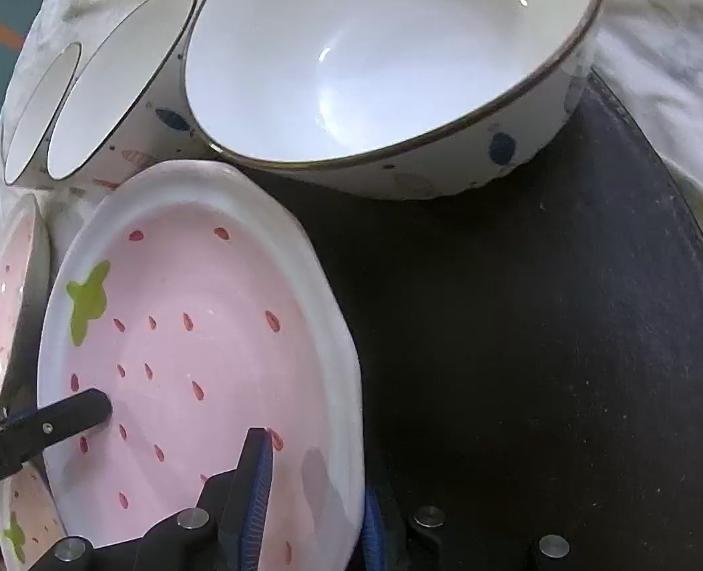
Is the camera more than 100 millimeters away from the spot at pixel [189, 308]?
Yes
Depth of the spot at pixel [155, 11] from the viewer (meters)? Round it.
0.16 meters
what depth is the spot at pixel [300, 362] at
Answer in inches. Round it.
5 inches
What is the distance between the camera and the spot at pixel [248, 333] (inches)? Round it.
5 inches
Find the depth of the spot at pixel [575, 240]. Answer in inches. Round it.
4 inches
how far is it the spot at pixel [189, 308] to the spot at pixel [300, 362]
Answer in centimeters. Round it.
6 centimeters
